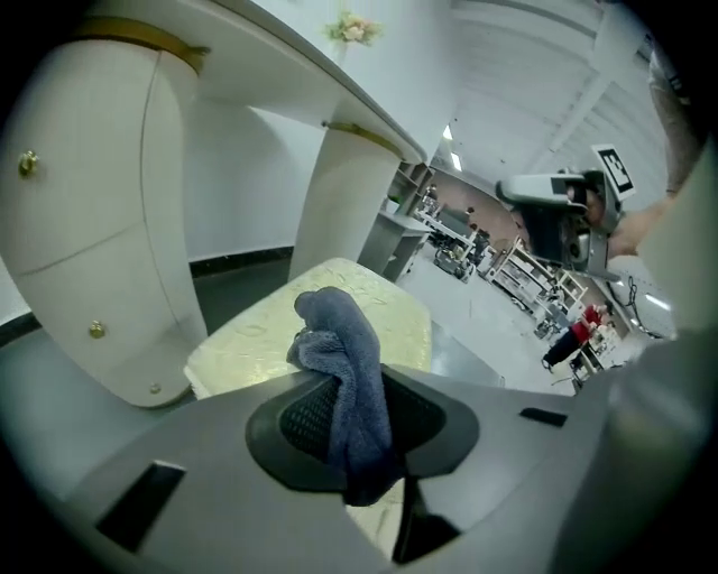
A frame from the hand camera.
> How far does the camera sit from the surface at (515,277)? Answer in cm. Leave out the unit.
422.5
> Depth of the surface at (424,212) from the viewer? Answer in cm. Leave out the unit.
369.9
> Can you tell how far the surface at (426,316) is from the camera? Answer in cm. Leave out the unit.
32.1
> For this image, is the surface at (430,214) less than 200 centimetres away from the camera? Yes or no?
No.
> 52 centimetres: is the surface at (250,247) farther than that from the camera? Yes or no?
Yes.
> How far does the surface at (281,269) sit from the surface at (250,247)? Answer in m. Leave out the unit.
0.212
